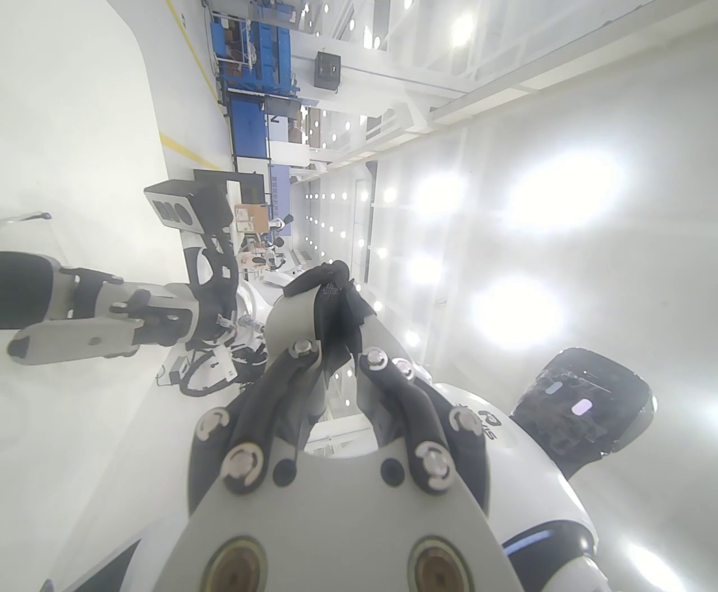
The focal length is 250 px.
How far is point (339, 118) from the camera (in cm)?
607.8
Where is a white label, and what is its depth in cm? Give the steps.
Pixel: (222, 356)
Endpoints: (218, 347), (234, 378)
Span in the image = √((234 − 218)² + (378 − 347)²) = 35 px
Real span ≈ 3.4 cm
Depth = focal length × real span ÷ span in the image = 250 × 3.4 ÷ 35 = 24.3 cm
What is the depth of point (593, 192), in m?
3.06
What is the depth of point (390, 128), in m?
5.21
